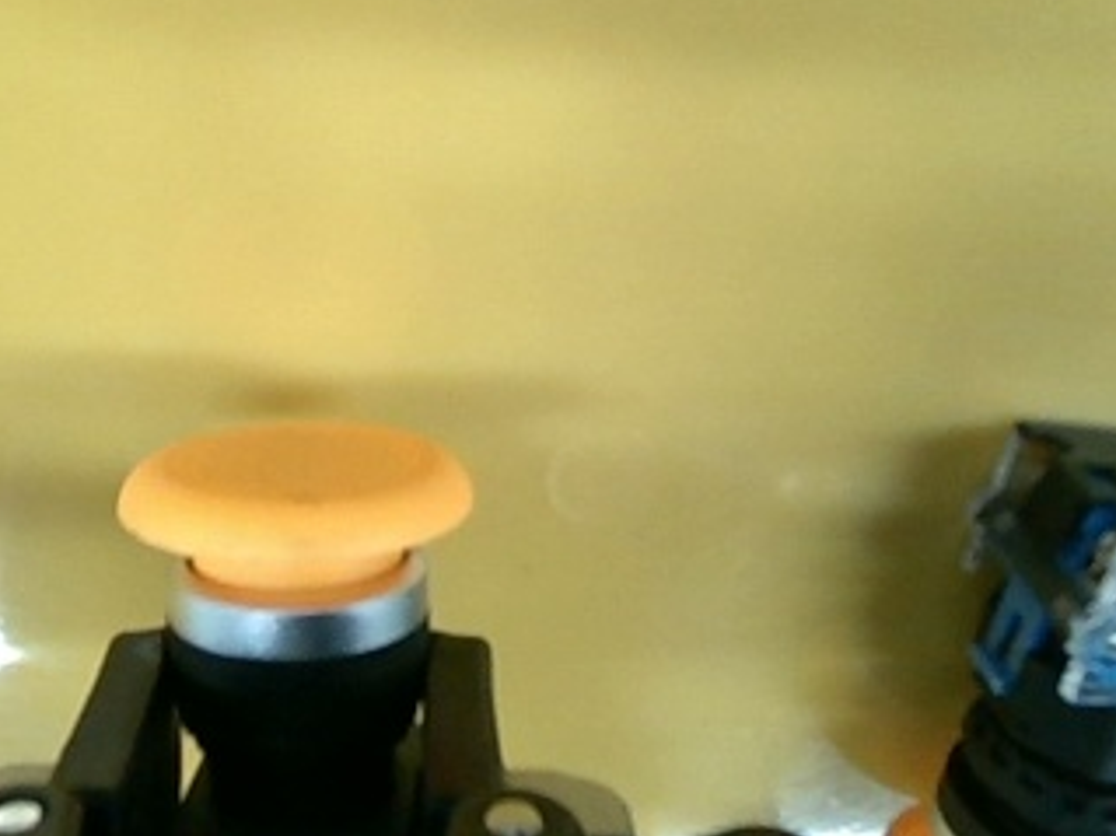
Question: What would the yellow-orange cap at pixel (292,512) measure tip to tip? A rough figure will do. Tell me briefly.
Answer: Roughly 4 centimeters.

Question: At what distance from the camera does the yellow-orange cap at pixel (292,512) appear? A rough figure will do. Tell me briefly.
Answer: Somewhere near 15 centimeters.

